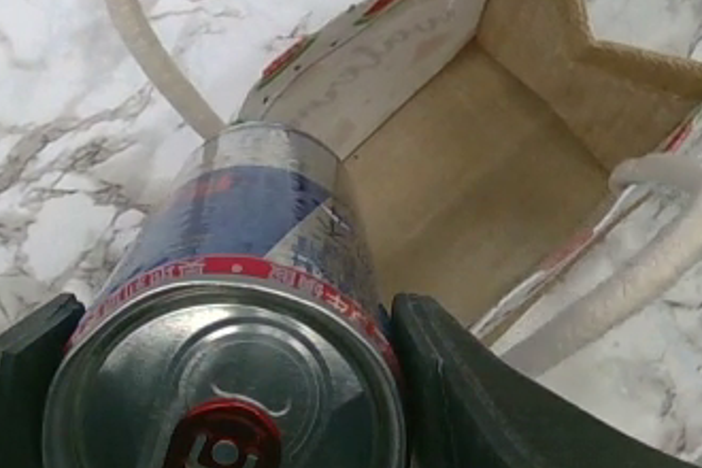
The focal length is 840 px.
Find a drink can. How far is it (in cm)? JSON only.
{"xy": [222, 430], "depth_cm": 11.6}
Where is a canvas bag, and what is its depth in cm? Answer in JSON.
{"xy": [477, 113], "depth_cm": 46.4}
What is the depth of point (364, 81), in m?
0.41
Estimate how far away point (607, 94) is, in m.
0.35
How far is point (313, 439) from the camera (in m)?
0.12
